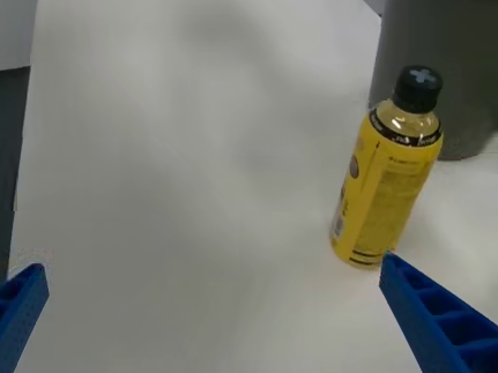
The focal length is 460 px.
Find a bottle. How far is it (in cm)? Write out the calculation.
Position in the image: (393, 154)
Opposite edges: (354, 149), (425, 182)
Size in pixels = sqrt((425 - 354)**2 + (182 - 149)**2) = 78 px
True size ~ 5.9 cm
Distance = focal length * true size / size in pixels = 460 * 5.9 / 78 = 34.8 cm
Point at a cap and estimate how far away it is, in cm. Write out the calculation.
Position in the image: (417, 89)
Opposite edges: (409, 111), (425, 66)
Size in pixels = sqrt((425 - 409)**2 + (111 - 66)**2) = 48 px
True size ~ 3.5 cm
Distance = focal length * true size / size in pixels = 460 * 3.5 / 48 = 33.5 cm
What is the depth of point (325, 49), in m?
0.73
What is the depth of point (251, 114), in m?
0.61
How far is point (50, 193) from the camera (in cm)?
50.1
